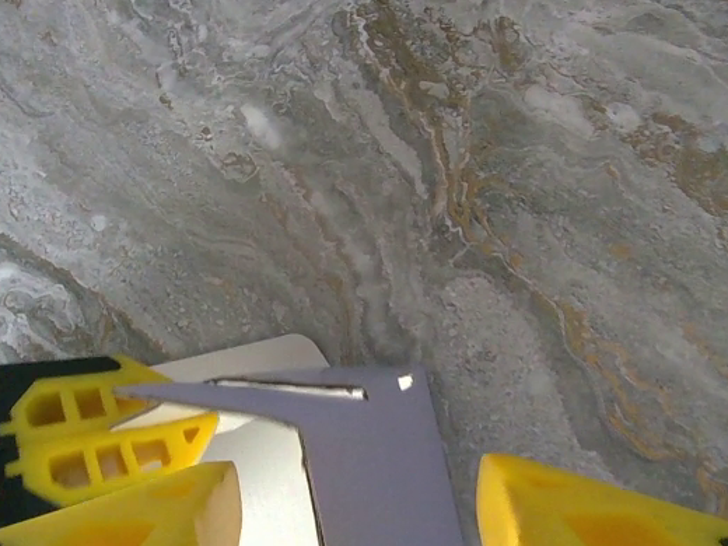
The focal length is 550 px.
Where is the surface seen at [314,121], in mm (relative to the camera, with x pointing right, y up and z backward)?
(-27, 83, -300)

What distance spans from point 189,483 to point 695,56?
0.962 ft

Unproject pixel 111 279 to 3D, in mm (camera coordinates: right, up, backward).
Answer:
(-148, -4, -317)

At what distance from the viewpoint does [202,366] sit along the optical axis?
30.0 cm

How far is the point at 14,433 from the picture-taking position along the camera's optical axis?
14.5 centimetres

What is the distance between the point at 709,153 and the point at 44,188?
368mm

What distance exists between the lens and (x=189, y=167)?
31.3 cm

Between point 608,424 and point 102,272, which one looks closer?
point 608,424

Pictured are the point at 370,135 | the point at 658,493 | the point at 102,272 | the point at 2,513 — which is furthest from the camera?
the point at 102,272

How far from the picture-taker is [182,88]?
0.319m

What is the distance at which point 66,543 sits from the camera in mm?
66

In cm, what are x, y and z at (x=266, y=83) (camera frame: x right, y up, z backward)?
(-5.5, 10.7, -30.8)

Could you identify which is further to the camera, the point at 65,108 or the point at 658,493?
the point at 65,108

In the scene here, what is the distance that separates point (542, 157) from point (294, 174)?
0.130 metres

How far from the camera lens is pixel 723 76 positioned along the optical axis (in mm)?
260

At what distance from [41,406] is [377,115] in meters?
0.211

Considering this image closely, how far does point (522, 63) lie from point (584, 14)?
38 millimetres

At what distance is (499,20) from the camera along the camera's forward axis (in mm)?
284

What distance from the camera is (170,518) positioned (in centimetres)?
7.0

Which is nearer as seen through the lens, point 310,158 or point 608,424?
point 608,424

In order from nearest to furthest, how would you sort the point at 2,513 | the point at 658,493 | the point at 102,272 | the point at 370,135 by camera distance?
1. the point at 2,513
2. the point at 658,493
3. the point at 370,135
4. the point at 102,272

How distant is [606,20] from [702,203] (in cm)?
10.2

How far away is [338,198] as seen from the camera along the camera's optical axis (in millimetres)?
294
